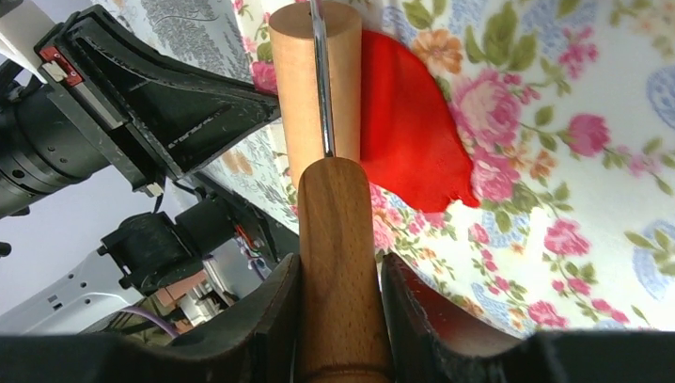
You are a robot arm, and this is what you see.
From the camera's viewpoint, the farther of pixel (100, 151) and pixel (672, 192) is pixel (100, 151).
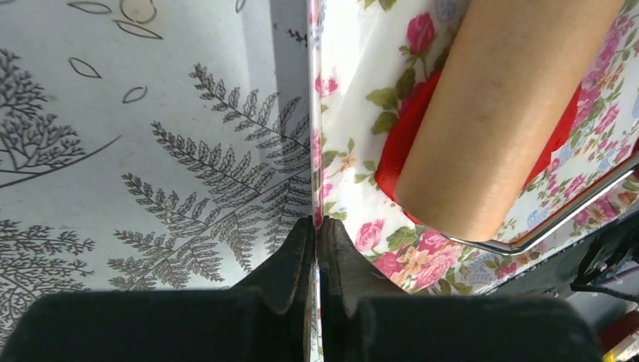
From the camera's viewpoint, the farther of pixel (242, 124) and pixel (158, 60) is pixel (242, 124).
